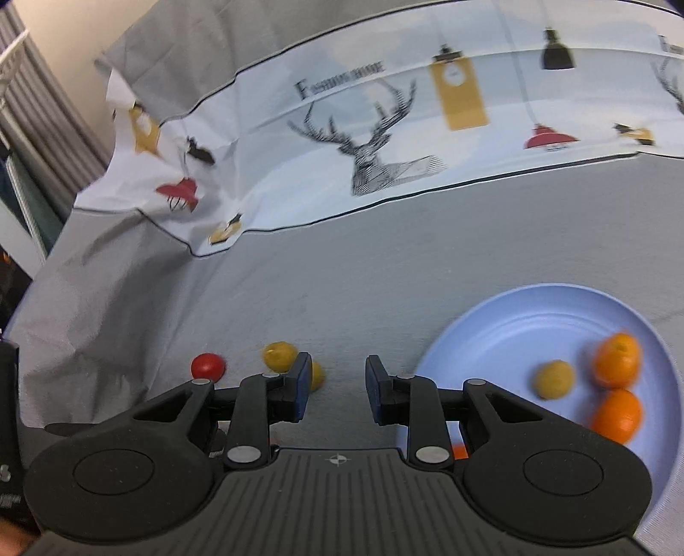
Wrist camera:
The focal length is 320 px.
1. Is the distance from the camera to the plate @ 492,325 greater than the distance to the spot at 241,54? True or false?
false
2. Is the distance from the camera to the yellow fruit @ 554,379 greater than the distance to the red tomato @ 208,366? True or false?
false
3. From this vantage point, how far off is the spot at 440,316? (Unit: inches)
10
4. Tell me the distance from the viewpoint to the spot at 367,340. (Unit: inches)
10
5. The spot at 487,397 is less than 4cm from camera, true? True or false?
false
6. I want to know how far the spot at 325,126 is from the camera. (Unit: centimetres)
44
